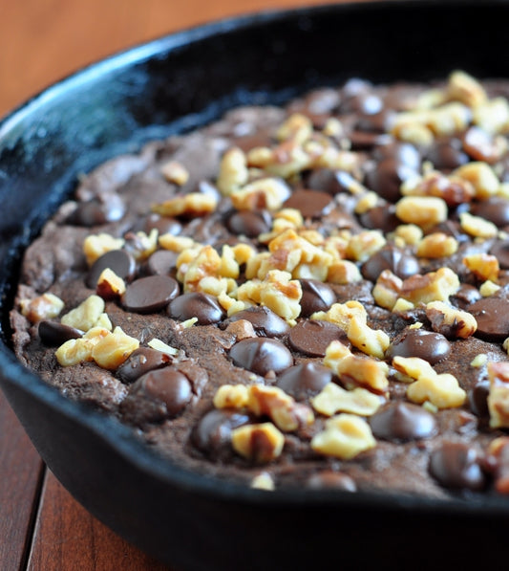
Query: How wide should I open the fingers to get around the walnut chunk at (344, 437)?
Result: About 0.8 cm
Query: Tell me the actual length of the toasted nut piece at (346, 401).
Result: About 1.3 cm
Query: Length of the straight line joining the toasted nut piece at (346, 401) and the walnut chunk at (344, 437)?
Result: About 1.1 cm
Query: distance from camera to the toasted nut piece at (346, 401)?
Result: About 21.9 cm
